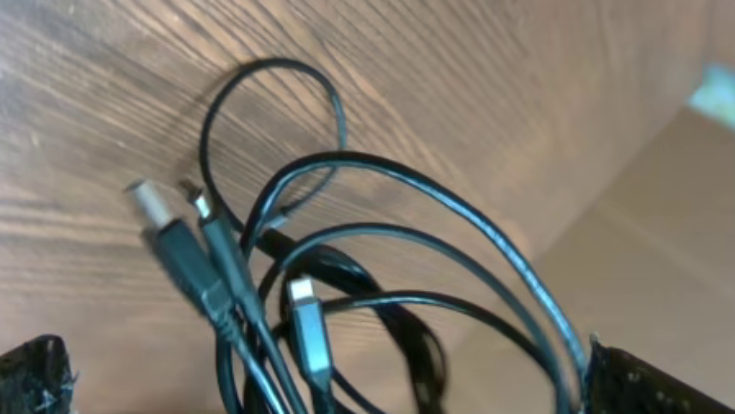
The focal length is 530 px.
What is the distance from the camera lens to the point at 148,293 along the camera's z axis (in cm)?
37.5

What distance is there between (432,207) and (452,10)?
229 mm

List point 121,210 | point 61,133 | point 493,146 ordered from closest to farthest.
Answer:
1. point 61,133
2. point 121,210
3. point 493,146

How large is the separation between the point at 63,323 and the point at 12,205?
0.358ft

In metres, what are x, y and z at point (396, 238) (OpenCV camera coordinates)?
(0.030, 0.032, 0.557)

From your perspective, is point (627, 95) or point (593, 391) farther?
point (627, 95)

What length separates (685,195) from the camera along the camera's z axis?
86.2cm

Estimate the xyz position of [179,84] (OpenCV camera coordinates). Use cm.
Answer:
(-10.3, -6.7, 28.2)

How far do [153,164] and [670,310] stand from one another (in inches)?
31.54

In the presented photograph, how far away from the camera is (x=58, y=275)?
0.314m

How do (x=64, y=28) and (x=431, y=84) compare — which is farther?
(x=431, y=84)

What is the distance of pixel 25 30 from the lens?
0.712 ft

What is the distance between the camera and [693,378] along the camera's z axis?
0.793 metres

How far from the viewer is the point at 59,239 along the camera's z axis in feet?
0.979

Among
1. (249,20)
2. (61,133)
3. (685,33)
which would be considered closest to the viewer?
(61,133)

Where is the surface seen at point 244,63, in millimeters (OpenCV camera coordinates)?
(-71, -83, 299)

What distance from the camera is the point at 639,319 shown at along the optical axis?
0.842 metres

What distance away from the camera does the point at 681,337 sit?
812mm

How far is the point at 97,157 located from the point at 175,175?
52 mm

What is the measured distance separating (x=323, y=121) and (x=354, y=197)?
3.97 inches

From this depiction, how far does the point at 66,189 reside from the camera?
0.279m

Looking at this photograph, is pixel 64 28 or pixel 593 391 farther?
pixel 64 28

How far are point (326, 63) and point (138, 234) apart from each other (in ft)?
0.536
